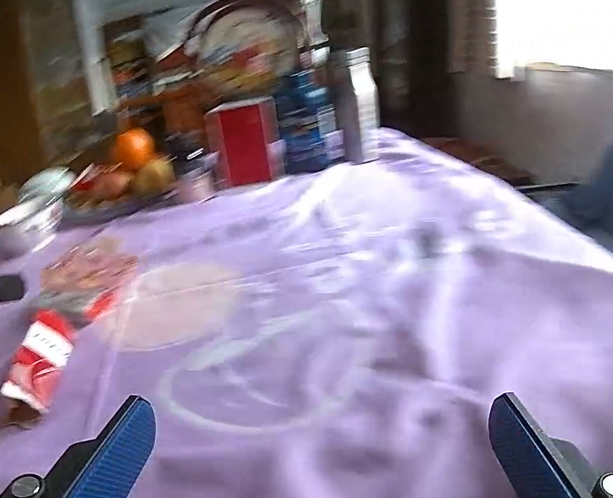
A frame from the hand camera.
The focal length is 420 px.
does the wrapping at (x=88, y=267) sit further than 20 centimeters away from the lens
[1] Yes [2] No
[1] Yes

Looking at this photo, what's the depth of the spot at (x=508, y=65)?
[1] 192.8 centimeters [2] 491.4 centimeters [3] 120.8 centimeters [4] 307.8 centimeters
[3] 120.8 centimeters

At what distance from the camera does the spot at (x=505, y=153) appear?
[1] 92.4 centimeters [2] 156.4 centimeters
[2] 156.4 centimeters

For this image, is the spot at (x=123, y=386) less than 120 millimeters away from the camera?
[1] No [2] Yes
[1] No

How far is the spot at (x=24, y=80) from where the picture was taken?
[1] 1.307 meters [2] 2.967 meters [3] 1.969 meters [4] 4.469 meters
[3] 1.969 meters

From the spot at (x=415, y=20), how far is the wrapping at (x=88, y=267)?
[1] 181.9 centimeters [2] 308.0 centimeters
[1] 181.9 centimeters

